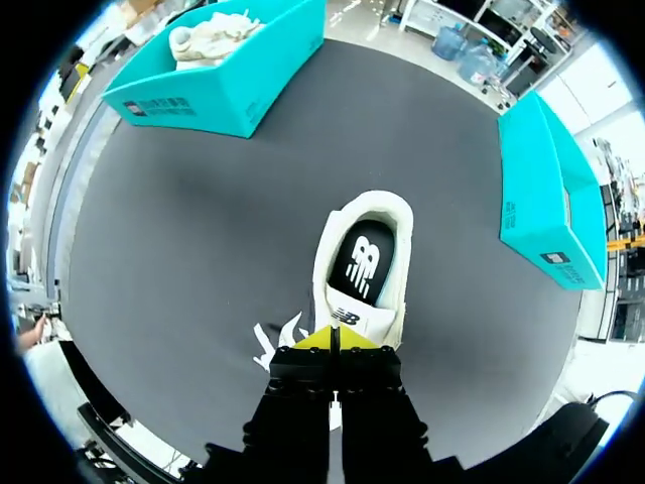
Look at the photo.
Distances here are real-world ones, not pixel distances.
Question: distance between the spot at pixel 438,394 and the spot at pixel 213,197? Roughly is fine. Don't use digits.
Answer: Forty-five centimetres.

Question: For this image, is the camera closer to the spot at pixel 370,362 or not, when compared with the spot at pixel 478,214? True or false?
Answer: True.

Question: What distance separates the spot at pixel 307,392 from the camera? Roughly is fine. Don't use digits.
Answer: Six centimetres.

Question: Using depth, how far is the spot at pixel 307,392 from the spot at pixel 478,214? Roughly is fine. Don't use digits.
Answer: Thirty-four centimetres.

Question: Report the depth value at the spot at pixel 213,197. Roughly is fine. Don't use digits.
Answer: Twenty-five centimetres.

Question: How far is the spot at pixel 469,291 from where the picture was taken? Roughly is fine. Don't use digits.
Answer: Twenty-seven centimetres.

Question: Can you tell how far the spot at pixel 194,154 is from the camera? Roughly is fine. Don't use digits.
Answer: Twenty-five centimetres.

